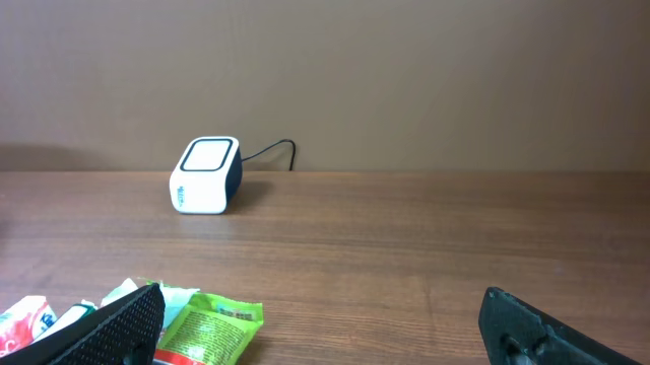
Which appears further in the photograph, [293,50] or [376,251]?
[293,50]

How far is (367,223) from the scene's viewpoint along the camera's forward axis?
1.522ft

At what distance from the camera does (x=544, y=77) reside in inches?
20.63

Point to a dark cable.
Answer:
(294,151)

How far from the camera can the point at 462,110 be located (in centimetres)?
56.1

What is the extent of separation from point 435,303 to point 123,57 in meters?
0.638

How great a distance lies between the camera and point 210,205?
496mm

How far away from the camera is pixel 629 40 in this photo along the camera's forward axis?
0.490m

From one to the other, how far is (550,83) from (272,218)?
1.617 feet

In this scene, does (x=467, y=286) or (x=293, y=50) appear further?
(x=293, y=50)

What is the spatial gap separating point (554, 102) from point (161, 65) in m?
0.675

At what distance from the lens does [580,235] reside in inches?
16.39

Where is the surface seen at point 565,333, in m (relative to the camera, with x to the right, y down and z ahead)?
(0.049, 0.031, 0.066)

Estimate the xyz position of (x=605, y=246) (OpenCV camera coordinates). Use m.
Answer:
(0.343, 0.079, 0.394)

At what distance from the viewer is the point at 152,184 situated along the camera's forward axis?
2.018ft

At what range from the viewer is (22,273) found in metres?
0.401

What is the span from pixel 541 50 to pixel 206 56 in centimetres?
54.6

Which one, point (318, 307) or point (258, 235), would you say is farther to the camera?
point (258, 235)
